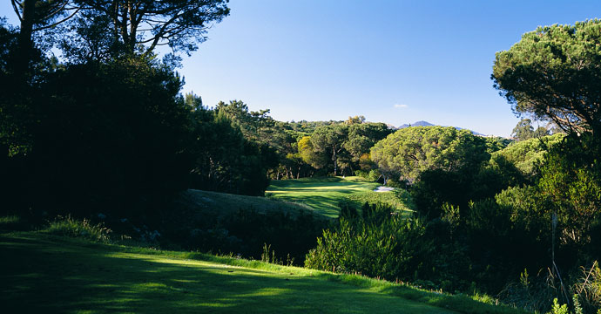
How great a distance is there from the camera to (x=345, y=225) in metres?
9.05

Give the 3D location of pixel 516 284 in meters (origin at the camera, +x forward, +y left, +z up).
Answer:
(9.50, -6.60, -3.91)

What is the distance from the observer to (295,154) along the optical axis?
68.1 meters

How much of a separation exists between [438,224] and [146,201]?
13714mm

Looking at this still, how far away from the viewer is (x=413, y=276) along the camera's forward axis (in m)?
8.29

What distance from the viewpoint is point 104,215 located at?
1171 cm

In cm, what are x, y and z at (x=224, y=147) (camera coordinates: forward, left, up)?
(2530, 621, 75)

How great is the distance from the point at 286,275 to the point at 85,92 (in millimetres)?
10468

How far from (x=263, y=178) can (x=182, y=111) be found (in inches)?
620

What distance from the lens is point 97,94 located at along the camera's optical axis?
462 inches

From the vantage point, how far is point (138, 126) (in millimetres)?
13383

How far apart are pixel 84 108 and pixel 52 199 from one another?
3.36 metres

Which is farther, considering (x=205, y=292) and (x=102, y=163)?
(x=102, y=163)

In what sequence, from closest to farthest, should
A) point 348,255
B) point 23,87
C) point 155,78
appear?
point 348,255, point 23,87, point 155,78

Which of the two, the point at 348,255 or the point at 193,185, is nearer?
the point at 348,255

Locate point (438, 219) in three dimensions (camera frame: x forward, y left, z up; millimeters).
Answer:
(15734, -7001, -3158)

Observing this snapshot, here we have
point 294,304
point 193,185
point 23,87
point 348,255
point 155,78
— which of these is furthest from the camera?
point 193,185

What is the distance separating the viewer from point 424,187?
20.9 metres

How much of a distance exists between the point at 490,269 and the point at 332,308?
32.0 feet

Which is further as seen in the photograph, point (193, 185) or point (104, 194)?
point (193, 185)

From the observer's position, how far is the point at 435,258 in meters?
10.4

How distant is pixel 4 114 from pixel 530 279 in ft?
55.1

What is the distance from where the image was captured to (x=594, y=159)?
43.5 feet
